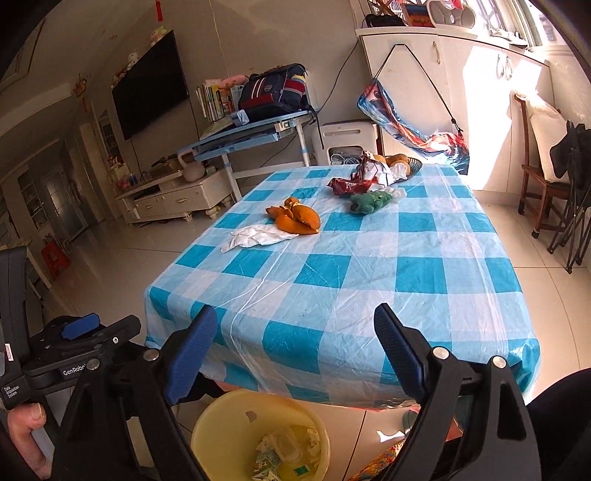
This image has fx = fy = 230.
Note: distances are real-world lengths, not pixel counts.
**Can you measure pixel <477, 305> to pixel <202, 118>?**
77.9in

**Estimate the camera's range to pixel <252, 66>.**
45.6in

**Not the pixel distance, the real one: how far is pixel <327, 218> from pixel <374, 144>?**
36.6in

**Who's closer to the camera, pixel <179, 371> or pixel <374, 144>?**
pixel <179, 371>

